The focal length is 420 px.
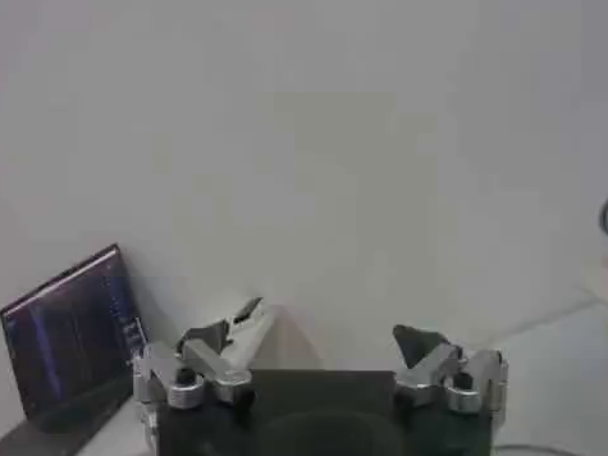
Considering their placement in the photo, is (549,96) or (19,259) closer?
(549,96)

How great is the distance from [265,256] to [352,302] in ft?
0.588

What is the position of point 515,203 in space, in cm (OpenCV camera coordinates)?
(33.2, -3.9, 67.0)

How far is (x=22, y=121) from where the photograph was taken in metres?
0.821

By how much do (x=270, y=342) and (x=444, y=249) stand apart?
0.362m

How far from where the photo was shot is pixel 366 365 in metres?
0.785

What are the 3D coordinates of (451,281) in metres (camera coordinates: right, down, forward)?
(0.249, 0.090, 0.720)

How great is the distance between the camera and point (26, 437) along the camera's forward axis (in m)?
0.729

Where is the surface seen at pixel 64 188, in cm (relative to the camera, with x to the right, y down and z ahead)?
(-48.1, -7.8, 83.5)

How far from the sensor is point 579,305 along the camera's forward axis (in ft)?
2.226

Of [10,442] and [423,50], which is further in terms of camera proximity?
[10,442]

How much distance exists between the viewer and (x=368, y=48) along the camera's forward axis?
2.179 ft

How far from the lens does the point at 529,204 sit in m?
0.666

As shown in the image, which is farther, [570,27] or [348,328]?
[348,328]

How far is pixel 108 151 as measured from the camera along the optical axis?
0.799m

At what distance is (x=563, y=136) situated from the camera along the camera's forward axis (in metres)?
0.632

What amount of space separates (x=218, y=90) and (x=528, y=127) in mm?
502

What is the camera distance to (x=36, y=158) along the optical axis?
83.3 cm

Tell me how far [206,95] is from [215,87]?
0.070 feet

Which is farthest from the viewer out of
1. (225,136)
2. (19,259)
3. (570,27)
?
(19,259)

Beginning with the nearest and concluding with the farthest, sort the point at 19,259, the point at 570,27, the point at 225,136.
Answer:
the point at 570,27 → the point at 225,136 → the point at 19,259

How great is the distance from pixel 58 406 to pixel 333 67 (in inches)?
32.44

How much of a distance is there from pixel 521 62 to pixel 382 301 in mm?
434
